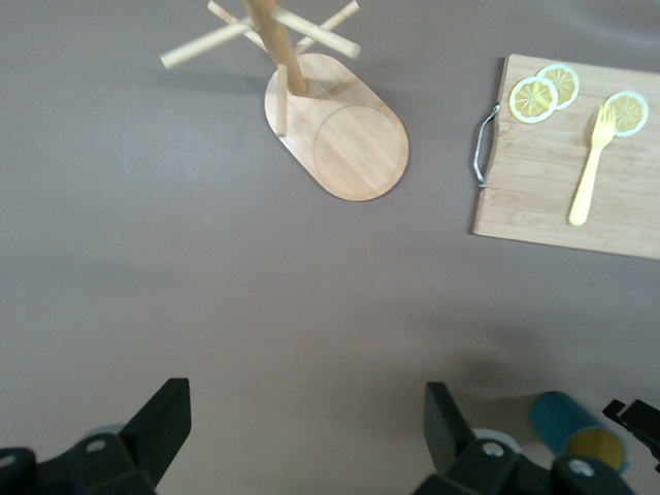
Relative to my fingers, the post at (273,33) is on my left.
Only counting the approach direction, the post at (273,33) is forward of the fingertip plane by 188 millimeters.
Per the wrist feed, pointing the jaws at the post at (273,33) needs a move up.
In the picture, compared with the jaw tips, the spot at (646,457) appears lower.
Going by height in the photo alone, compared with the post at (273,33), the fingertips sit lower.
